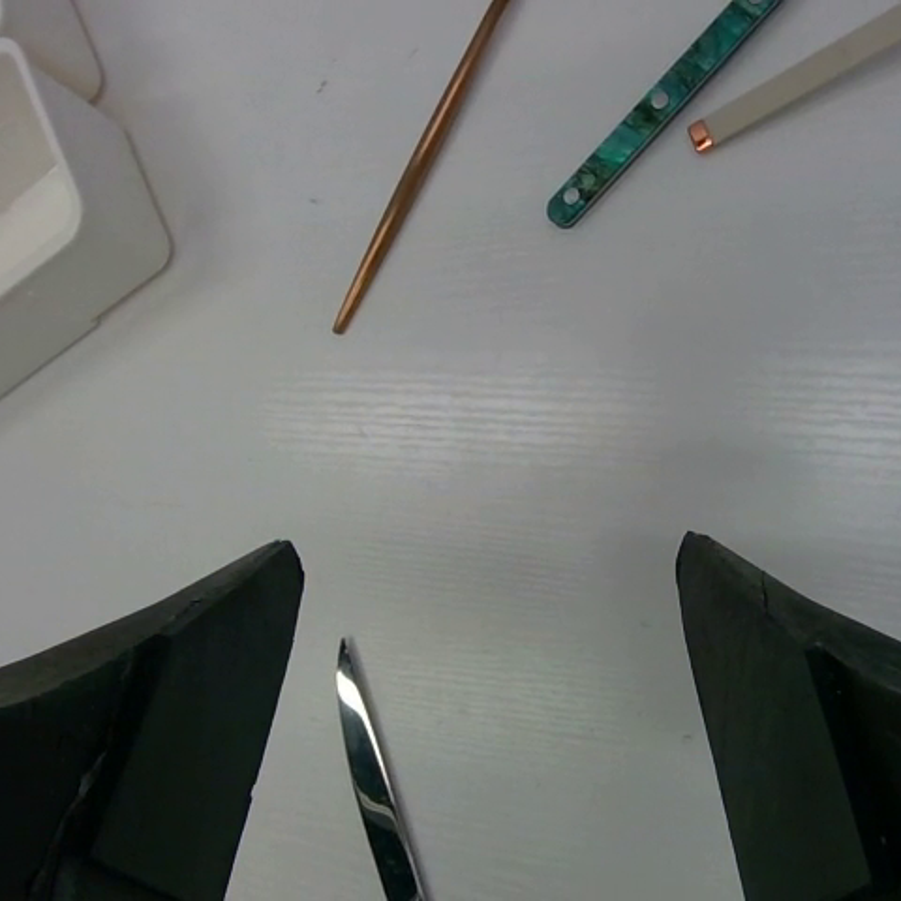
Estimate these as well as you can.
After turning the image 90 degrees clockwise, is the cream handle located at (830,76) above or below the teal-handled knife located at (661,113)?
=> below
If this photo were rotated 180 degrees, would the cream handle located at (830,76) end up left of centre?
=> yes
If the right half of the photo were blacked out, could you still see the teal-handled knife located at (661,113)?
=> no
